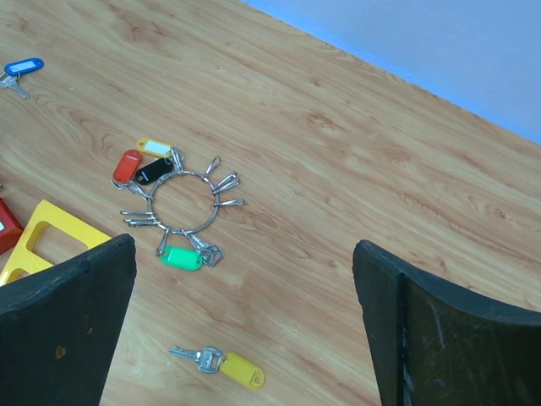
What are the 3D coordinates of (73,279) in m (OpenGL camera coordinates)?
(-0.055, -0.021, -0.098)

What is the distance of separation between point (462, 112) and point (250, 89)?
13.01 inches

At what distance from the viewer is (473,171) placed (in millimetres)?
522

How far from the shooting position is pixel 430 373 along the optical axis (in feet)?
0.270

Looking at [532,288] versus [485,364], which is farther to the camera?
[532,288]

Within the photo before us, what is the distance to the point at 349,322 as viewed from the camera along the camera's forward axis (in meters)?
0.407

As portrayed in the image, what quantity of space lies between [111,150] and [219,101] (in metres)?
0.162

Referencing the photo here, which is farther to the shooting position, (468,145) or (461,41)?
(468,145)

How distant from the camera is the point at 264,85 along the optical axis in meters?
0.533

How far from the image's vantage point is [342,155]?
501 mm

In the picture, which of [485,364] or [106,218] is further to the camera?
[106,218]

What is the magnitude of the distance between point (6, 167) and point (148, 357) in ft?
0.933

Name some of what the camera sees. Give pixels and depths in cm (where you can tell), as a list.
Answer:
- keyring [187,203]
- yellow-tagged key [228,365]: 36.9 cm

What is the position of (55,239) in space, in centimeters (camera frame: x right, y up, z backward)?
(-24.1, -4.1, -39.5)

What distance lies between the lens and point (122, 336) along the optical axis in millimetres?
366

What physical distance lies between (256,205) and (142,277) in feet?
0.514

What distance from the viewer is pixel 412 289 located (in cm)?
9.0

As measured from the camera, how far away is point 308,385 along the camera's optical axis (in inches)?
14.73
